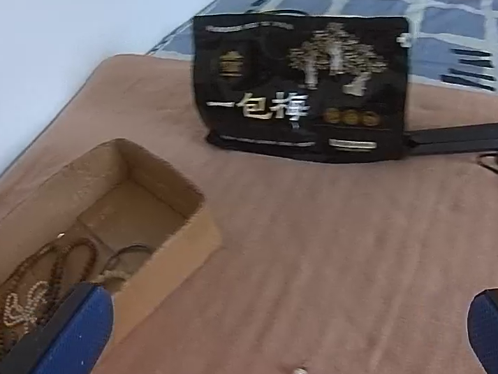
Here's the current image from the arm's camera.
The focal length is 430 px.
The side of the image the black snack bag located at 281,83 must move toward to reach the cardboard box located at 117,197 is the left.
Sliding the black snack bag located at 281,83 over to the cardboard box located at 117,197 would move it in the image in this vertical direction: down.
